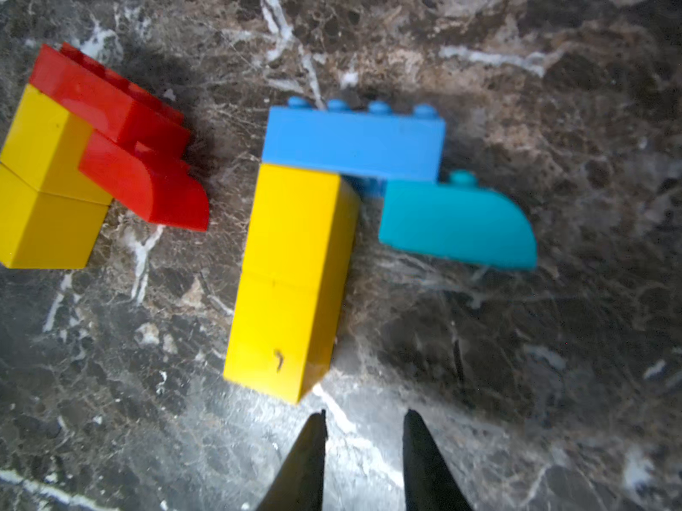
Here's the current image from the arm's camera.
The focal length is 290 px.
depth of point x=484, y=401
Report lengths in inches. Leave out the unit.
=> 4.4
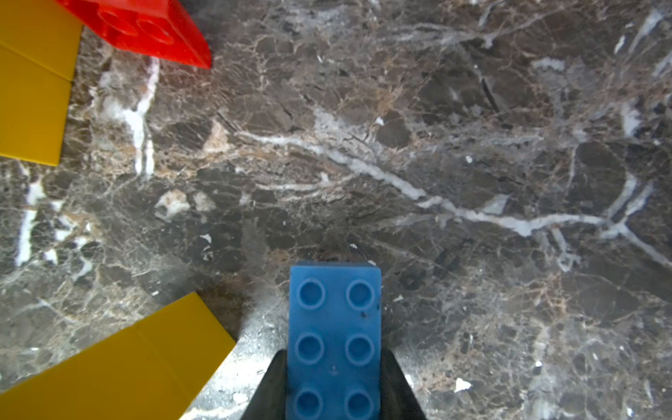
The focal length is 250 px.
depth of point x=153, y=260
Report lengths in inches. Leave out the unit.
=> 4.6
